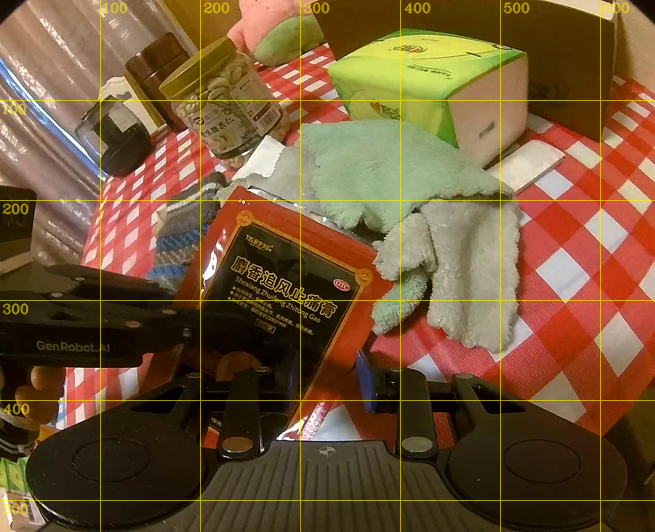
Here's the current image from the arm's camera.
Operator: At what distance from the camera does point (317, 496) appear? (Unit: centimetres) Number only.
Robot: 4.2
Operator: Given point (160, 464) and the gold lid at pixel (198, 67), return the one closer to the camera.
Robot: point (160, 464)
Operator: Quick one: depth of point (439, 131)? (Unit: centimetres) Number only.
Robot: 16.1
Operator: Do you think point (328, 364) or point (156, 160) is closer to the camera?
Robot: point (328, 364)
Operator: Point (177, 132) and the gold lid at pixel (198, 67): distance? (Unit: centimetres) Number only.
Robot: 33.6
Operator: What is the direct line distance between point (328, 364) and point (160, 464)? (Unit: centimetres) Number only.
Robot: 11.0
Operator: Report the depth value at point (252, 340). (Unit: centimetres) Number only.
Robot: 15.4
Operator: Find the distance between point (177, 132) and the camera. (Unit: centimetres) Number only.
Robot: 49.0
